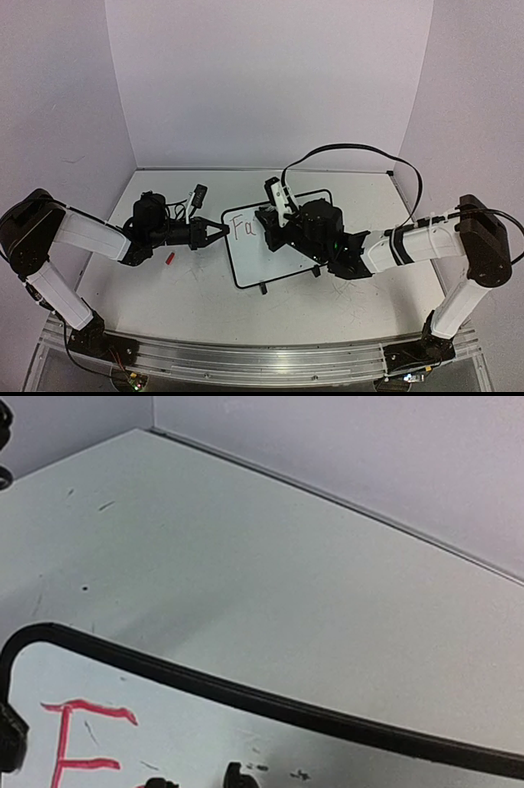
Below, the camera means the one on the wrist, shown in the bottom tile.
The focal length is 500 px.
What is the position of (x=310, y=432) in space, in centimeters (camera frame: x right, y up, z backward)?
(6.6, 20.9, -63.4)

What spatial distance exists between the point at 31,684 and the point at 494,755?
0.138 meters

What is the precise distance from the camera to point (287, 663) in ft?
1.331

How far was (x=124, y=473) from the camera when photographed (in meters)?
0.637

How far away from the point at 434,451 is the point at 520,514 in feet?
0.409

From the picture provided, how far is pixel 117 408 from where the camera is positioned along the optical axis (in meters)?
0.727

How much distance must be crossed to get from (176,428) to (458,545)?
1.580ft

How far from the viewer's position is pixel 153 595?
454mm

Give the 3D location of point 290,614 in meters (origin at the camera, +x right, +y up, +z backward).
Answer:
(0.026, -0.020, -0.451)

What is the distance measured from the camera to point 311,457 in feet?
2.144

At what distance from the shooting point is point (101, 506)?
1.864 feet

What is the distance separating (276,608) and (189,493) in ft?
0.748

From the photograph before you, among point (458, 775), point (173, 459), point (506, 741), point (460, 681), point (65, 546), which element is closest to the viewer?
point (458, 775)

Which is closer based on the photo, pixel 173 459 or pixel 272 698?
pixel 272 698

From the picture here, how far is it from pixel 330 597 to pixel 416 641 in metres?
0.093

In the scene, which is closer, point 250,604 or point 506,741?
point 506,741

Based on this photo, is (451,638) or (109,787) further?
(451,638)

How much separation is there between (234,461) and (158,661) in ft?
2.056

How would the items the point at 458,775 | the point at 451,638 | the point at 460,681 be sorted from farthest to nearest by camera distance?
the point at 451,638
the point at 460,681
the point at 458,775

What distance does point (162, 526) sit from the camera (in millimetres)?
543

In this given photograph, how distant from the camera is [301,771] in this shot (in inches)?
5.07

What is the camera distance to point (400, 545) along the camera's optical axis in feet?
1.799

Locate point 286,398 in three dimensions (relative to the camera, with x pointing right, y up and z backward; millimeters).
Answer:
(37, 256, -626)
